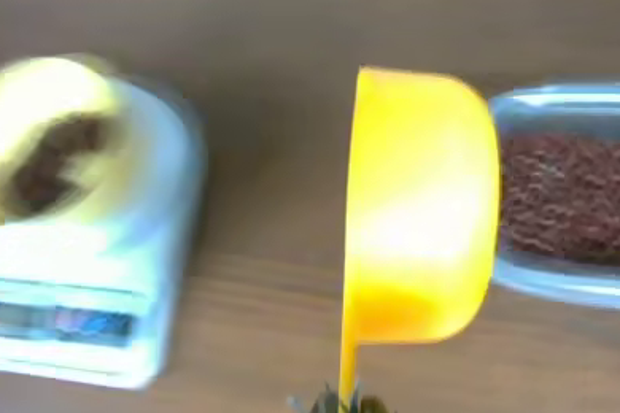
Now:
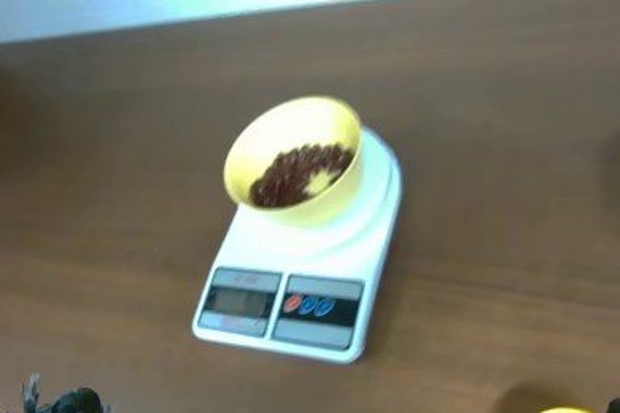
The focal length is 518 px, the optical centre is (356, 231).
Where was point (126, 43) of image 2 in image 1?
out of view
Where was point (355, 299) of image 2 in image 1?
[136, 315]
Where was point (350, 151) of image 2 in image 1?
[117, 127]
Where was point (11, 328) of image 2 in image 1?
out of view
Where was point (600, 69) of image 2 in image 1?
[423, 3]
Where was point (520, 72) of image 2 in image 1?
[335, 3]
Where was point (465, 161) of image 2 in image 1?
[268, 124]
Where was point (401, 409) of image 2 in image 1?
out of view
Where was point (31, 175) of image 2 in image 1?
out of view
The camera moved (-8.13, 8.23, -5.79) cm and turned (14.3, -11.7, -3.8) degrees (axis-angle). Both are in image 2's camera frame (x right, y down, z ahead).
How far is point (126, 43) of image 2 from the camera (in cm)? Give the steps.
Match in image 1: out of view, so can't triangulate
Depth by eye ≈ 81.3 cm
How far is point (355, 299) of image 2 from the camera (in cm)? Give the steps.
Match in image 1: (136, 315)
Lens distortion: small
Corrected for the turn = (136, 315) rotated by (-14.3, 11.7, 3.8) degrees = (233, 434)
Disparity in y = 434 - 299 = 135 px
Pixels from centre = 434 - 231 = 203 px
Depth = (focal length * move down - pixels from centre * move ahead) / disparity = (518 * 8.23 - 203 * (-5.79)) / 135 = (4263.14 - (-1175.37)) / 135 = 5438.51 / 135 = 40.3 cm
